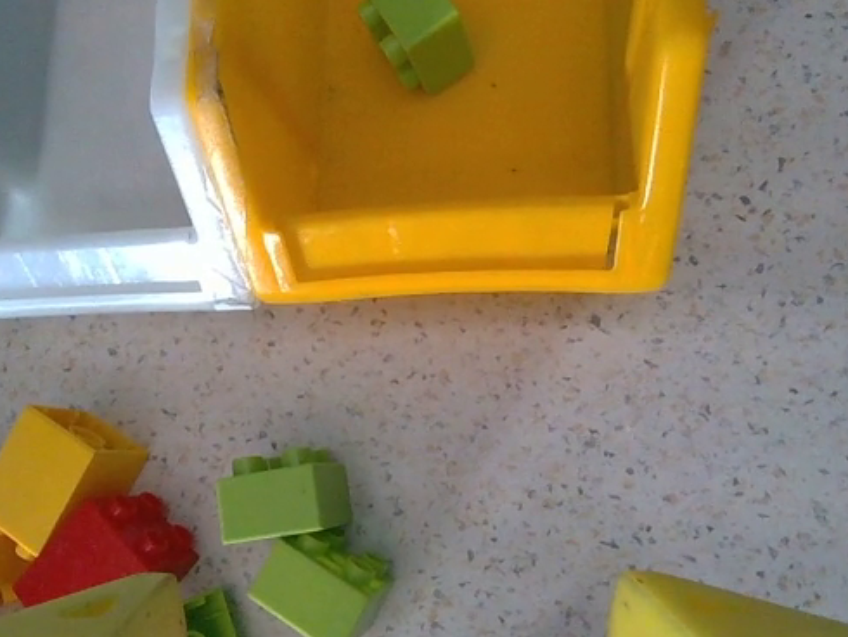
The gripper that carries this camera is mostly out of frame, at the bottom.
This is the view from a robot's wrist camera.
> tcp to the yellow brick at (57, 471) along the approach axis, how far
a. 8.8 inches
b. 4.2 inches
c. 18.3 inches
b.
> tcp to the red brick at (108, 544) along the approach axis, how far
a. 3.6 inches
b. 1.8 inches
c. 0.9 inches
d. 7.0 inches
a.
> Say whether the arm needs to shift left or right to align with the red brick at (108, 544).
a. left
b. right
a.
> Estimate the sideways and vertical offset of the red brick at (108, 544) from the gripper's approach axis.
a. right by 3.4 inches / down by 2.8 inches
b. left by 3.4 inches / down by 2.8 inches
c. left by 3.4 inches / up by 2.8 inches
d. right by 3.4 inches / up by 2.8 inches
b.
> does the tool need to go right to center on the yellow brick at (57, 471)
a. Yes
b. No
b.
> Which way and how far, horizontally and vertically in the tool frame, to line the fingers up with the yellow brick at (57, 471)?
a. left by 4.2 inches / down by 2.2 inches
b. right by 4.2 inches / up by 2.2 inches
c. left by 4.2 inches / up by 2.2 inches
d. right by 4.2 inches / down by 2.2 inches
a.
